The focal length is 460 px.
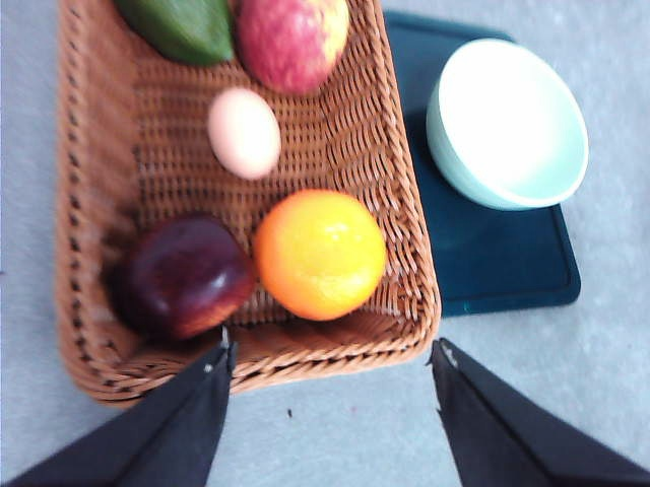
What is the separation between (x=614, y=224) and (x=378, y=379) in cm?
29.9

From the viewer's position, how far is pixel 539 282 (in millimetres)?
394

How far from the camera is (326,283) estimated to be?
0.249 metres

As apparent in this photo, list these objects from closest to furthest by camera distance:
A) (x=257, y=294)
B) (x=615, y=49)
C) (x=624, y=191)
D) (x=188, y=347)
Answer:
(x=188, y=347) → (x=257, y=294) → (x=624, y=191) → (x=615, y=49)

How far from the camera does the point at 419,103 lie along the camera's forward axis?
401 mm

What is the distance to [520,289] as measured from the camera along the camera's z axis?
38.4cm

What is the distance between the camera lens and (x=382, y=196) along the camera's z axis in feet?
0.992

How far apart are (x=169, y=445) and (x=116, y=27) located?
28.4 centimetres

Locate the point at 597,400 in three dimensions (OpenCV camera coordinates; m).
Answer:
(0.215, 0.131, 0.384)

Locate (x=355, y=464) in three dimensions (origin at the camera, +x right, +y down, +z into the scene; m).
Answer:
(0.011, 0.142, 0.297)

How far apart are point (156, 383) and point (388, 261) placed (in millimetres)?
152

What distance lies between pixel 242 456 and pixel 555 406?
0.807 feet

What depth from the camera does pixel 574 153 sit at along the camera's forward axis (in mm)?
379

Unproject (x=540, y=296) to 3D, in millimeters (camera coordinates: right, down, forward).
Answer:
(169, 45, 386)

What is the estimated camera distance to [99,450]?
0.077 m

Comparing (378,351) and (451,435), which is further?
(378,351)

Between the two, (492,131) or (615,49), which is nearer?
(492,131)

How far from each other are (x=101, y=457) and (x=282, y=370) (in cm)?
16.0

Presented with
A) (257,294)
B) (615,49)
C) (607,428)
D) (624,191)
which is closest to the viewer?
(257,294)

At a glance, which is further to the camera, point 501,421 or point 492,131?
point 492,131

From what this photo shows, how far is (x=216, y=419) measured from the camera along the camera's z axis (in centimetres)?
11.0

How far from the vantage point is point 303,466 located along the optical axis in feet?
0.935

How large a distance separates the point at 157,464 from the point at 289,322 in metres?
0.213
